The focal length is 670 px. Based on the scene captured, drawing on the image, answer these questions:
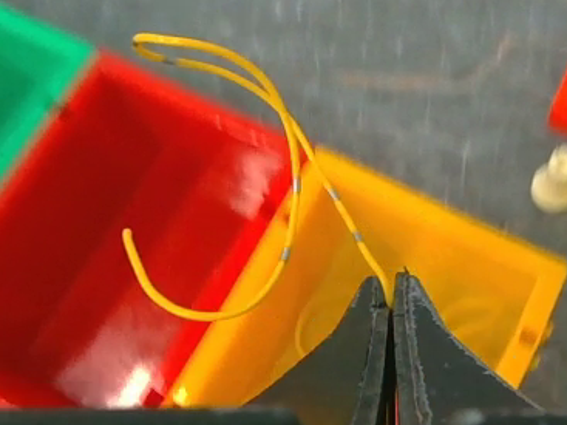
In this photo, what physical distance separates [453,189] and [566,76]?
87 millimetres

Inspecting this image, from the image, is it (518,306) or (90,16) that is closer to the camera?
(518,306)

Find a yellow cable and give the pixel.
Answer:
(295,159)

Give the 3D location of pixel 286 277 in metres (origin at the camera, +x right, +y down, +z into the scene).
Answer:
(0.003, 0.028, 0.297)

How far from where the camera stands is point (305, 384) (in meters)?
0.09

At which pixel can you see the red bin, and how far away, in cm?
[133,210], 39.1 cm

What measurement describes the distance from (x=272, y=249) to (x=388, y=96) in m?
0.15

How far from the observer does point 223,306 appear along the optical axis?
0.28 meters

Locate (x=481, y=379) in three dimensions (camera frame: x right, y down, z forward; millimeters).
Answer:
(26, 22, 85)

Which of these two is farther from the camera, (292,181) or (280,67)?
(280,67)

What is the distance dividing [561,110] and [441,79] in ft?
0.24

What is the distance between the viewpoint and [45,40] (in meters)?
0.35

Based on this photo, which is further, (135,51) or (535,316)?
(135,51)

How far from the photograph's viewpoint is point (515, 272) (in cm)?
26.5

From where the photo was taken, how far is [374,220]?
30.4 cm

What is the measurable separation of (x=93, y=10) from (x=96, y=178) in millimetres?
147

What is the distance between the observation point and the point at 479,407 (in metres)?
0.08

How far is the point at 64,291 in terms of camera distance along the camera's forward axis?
1.249 feet

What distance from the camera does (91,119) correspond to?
1.111 feet
